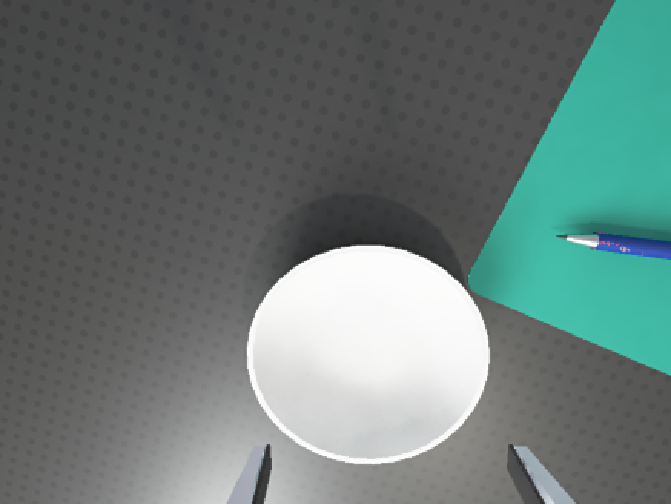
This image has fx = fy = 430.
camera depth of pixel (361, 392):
265 mm.
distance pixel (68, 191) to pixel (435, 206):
208 mm.
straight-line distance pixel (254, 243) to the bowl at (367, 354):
94 mm.
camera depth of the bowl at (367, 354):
258 mm.
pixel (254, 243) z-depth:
247 mm.
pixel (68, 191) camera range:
242 mm.
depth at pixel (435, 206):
237 mm.
